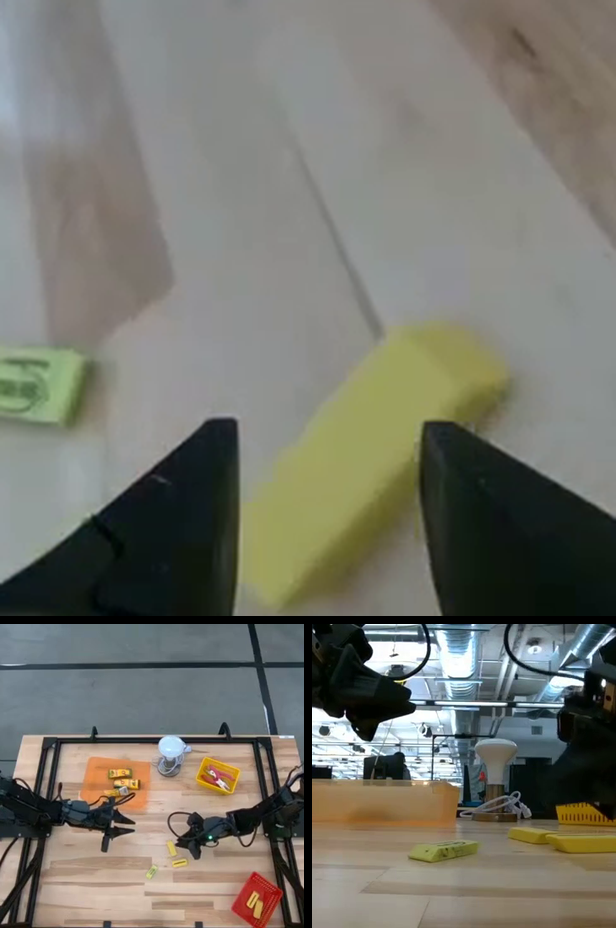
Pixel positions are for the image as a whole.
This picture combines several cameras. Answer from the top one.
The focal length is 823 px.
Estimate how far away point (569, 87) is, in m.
0.159
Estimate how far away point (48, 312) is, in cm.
24.0
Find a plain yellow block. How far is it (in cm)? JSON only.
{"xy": [359, 458], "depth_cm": 14.3}
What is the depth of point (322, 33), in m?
0.211
